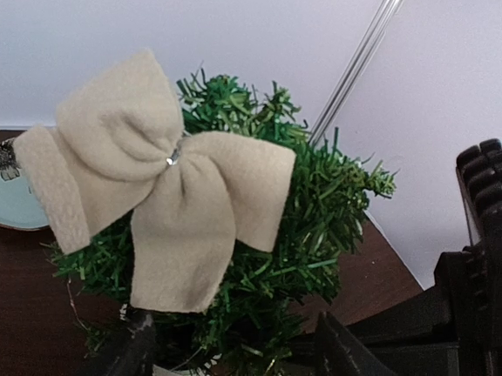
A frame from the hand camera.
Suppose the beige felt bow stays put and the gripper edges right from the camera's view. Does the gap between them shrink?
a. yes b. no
b.
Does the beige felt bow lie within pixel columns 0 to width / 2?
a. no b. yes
b.
